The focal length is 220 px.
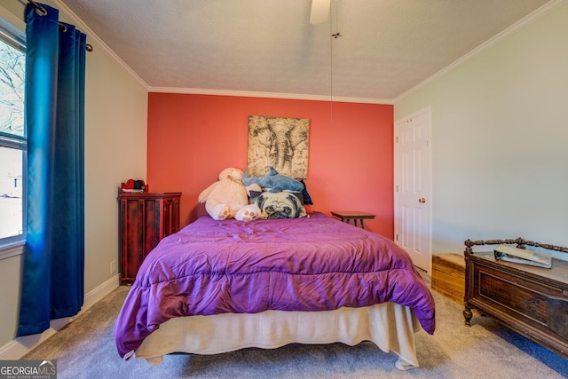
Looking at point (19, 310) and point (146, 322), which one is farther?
point (19, 310)

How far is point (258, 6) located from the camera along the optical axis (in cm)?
168

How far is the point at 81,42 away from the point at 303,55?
192 cm

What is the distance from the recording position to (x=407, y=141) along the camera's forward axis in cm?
320

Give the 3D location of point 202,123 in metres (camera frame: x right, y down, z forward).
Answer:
(-1.16, -0.94, 3.15)

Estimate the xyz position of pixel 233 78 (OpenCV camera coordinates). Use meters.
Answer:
(-0.63, -1.39, 2.77)

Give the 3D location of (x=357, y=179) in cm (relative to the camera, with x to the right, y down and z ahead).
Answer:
(114, -15, 344)

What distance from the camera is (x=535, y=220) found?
5.70ft

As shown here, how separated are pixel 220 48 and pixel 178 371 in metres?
2.60

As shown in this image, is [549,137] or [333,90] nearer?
[549,137]

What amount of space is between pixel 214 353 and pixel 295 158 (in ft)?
8.30

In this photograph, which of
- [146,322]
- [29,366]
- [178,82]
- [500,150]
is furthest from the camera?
[178,82]

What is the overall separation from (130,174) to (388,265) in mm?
2885

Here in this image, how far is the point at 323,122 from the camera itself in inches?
133

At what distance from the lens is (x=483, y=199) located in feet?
7.05

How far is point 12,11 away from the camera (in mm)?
1362

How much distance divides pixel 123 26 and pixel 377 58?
2.40 meters

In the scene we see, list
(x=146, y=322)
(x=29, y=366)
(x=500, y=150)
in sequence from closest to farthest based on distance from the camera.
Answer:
(x=146, y=322)
(x=29, y=366)
(x=500, y=150)

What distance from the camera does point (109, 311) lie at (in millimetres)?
1890

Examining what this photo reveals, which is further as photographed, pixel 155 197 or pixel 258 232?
pixel 155 197

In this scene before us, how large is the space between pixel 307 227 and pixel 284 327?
0.82 meters

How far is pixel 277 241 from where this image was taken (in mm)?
1427

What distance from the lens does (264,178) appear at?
9.50 ft
